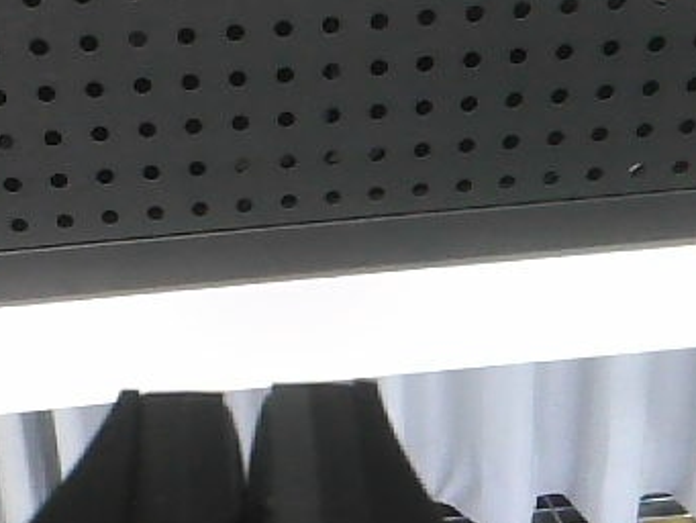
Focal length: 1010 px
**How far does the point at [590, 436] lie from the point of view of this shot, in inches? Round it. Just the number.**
55

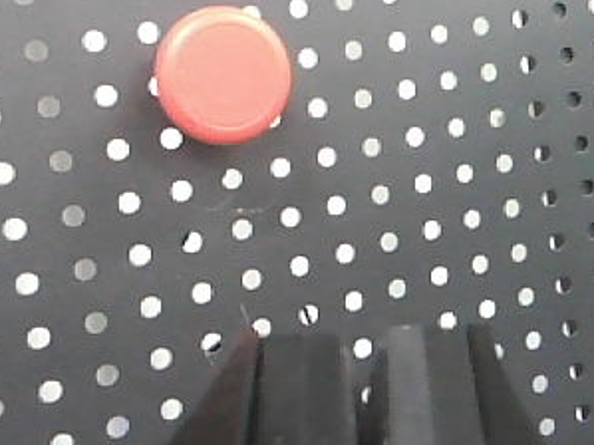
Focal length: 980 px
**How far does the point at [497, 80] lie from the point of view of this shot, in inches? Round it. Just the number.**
13

